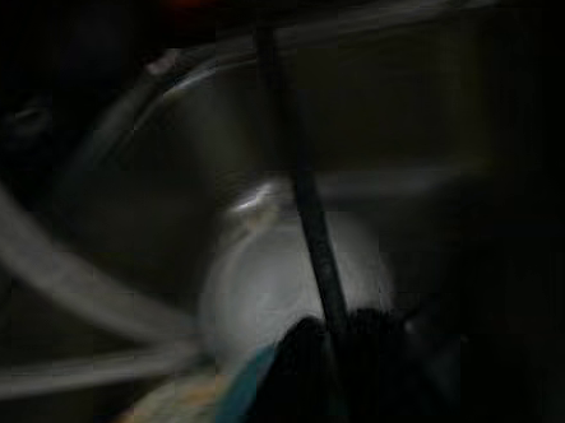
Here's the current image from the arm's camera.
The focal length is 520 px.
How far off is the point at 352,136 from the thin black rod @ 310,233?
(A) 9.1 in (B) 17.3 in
B
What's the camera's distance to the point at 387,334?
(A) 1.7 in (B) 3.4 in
B
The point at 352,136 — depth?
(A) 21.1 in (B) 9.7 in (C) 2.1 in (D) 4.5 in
A
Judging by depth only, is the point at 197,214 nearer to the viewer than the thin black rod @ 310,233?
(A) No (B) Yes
A
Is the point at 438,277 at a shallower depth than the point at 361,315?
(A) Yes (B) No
B
